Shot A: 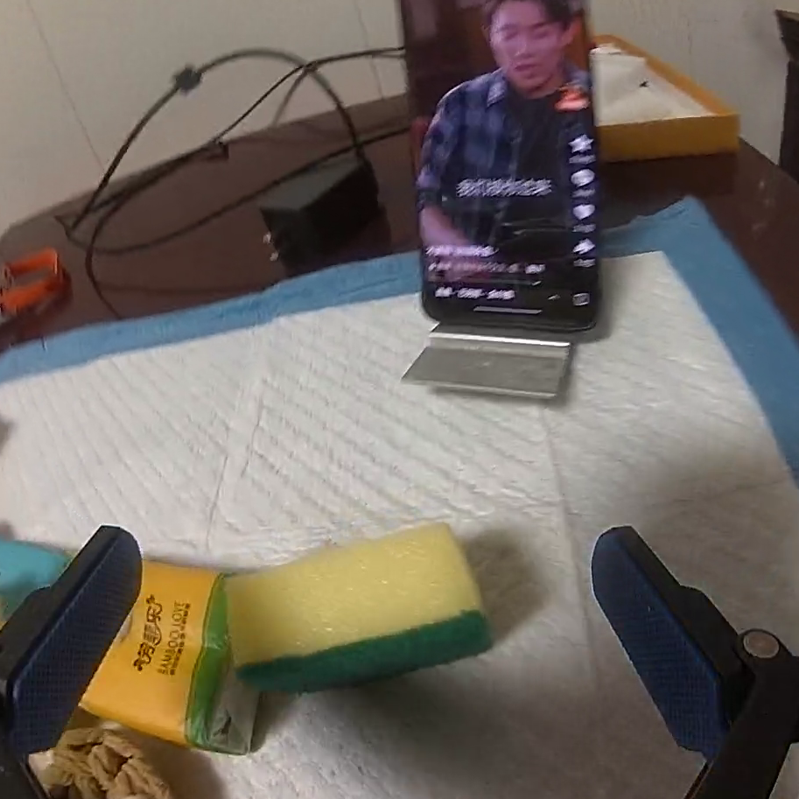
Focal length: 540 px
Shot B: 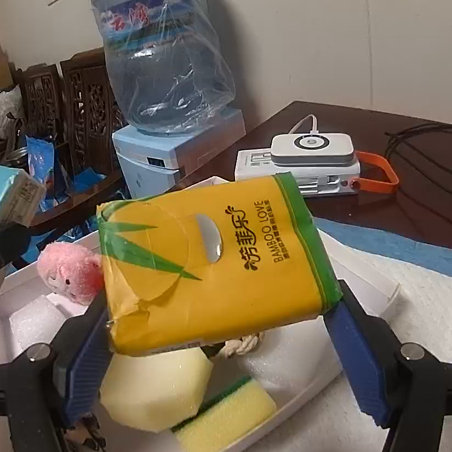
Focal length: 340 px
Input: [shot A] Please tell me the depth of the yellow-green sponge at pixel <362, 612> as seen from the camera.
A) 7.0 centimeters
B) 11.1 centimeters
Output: B
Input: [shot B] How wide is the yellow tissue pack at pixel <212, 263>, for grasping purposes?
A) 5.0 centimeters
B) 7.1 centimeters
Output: B
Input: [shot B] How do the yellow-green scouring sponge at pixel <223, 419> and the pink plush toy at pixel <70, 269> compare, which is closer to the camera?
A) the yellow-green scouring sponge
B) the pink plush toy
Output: A
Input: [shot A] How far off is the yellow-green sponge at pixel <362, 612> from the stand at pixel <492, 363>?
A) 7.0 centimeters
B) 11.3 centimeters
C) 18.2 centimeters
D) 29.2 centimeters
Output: B
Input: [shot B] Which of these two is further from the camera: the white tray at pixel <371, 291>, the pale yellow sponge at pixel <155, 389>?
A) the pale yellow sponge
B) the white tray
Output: B
